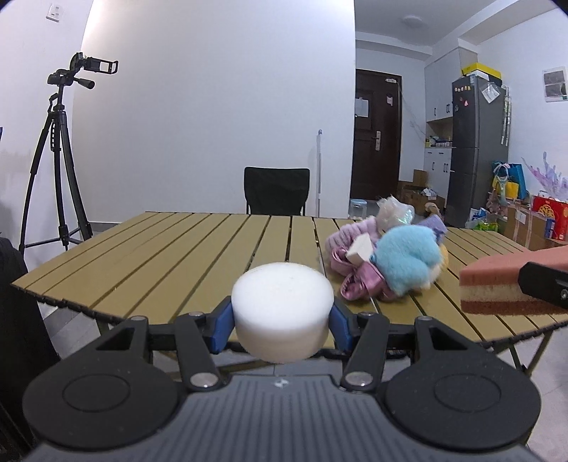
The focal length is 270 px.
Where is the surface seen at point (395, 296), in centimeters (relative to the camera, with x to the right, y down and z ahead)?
(14.3, 7.5, 31.2)

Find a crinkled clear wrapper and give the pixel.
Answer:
[392, 213]

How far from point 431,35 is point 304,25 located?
108.13 inches

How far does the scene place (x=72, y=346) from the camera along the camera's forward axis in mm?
749

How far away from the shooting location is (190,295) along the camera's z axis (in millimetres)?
324

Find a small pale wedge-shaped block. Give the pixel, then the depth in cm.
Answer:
(359,251), 33.4 cm

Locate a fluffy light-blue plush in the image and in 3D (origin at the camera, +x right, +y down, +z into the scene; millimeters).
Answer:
[405,263], at (147, 31, 295)

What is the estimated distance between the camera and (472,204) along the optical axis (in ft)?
7.535

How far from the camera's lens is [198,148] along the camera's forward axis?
1.865 m

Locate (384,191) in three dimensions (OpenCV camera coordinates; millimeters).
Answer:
(1676, -776, 4112)

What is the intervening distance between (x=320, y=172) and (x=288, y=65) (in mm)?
854

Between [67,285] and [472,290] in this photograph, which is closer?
[472,290]

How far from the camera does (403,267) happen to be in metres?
0.295

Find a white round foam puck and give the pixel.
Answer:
(283,313)

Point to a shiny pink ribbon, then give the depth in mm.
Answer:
[359,284], 305 mm

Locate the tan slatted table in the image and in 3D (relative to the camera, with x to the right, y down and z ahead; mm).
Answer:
(185, 263), at (-165, 43, 422)

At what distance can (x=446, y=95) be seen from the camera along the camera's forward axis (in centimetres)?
289.1

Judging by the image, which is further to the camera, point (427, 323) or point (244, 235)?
point (244, 235)

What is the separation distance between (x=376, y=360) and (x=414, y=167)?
4614 mm

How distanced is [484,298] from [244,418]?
16.8 cm

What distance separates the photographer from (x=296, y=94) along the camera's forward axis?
1.711 metres

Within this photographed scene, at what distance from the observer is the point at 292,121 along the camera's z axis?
177.1 cm

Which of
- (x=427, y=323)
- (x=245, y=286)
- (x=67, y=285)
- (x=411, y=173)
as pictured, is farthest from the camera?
(x=411, y=173)
